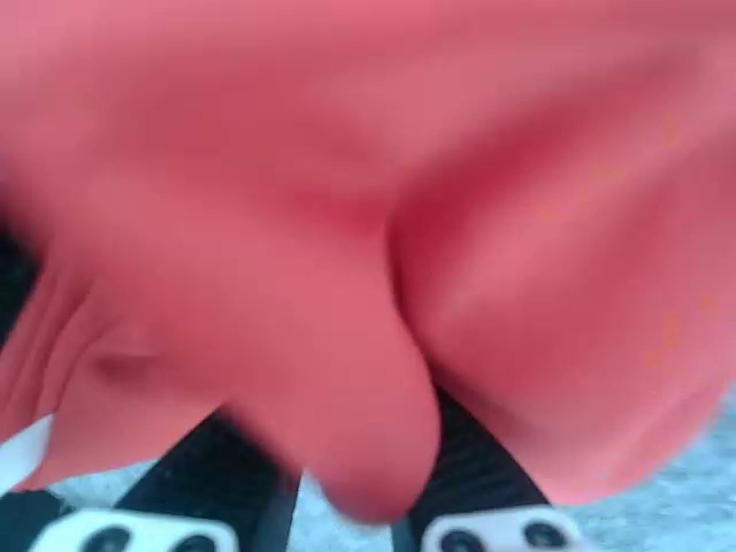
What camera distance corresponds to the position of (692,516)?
0.185 metres

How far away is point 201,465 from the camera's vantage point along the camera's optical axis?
0.089 metres

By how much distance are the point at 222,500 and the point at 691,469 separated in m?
0.151

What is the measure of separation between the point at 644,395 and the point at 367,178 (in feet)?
0.272

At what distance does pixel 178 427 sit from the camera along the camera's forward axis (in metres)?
0.137

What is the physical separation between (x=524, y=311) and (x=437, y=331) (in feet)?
0.066

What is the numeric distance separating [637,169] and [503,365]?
0.050 m

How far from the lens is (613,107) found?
103 millimetres

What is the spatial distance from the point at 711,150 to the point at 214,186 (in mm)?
102

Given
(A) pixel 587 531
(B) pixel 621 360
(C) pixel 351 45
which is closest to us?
(C) pixel 351 45

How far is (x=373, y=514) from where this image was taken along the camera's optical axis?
3.62 inches

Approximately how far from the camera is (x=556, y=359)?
0.389 feet

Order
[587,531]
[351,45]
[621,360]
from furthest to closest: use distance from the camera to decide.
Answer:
[587,531], [621,360], [351,45]

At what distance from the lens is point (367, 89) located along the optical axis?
4.00 inches

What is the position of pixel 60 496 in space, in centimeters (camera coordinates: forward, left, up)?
(21.6, 13.3, -9.2)

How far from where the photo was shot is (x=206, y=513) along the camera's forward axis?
0.079 m

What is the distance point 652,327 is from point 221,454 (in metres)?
0.096

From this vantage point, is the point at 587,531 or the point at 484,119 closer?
the point at 484,119

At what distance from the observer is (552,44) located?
9.9 centimetres

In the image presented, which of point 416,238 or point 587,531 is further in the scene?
point 587,531

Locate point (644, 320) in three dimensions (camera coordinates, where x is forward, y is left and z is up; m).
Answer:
(0.118, -0.060, -0.010)

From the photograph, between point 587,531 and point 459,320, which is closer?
point 459,320

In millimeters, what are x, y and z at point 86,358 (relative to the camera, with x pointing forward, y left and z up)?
(132, 74, -21)
